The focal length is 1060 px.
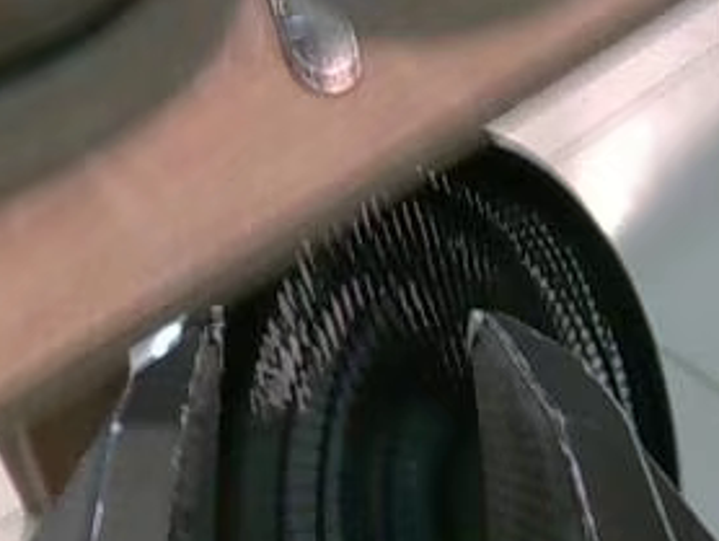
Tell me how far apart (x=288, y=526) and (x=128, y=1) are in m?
0.210

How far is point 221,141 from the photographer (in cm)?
26.6

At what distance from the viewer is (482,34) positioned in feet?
0.907

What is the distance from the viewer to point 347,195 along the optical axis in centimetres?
24.8

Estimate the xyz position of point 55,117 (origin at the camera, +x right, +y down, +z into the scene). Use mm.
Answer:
(-86, -43, 291)

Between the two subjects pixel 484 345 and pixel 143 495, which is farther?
pixel 484 345

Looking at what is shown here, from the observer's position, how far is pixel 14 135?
11.36 inches

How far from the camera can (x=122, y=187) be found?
0.859 feet

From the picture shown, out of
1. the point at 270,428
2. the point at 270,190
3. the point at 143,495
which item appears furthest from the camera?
the point at 270,428

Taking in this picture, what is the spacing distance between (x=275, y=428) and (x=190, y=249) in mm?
183

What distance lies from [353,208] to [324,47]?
0.187ft

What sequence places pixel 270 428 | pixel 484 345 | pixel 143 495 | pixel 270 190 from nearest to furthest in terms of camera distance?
pixel 143 495 → pixel 484 345 → pixel 270 190 → pixel 270 428

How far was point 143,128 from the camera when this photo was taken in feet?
0.913

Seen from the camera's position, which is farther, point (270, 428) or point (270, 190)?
point (270, 428)

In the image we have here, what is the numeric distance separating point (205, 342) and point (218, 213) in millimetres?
142

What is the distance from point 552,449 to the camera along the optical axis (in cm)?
8.5

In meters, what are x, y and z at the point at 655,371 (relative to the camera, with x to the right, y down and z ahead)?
(0.157, 0.054, 0.587)

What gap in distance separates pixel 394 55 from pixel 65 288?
105 millimetres

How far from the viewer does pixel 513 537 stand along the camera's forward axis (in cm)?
9.2

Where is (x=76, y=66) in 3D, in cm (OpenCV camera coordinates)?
(-8.4, -6.1, 30.6)

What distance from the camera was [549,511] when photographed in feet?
0.273

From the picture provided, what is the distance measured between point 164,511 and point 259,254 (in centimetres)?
16.7
